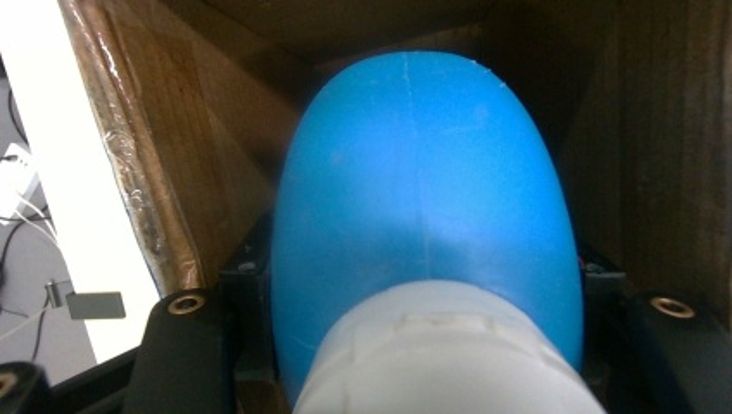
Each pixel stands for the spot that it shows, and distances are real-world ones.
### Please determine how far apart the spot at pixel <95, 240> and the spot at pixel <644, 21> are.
About 32.1 cm, straight-line.

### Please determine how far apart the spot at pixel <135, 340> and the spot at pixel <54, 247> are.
About 91.6 cm, straight-line.

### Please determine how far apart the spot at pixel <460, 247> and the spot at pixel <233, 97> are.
About 7.1 cm, straight-line.

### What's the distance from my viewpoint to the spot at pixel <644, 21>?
It's roughly 7.0 cm from the lens.

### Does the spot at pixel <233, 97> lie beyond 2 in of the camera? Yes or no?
yes

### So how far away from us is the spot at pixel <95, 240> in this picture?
I'd say 26.7 cm.

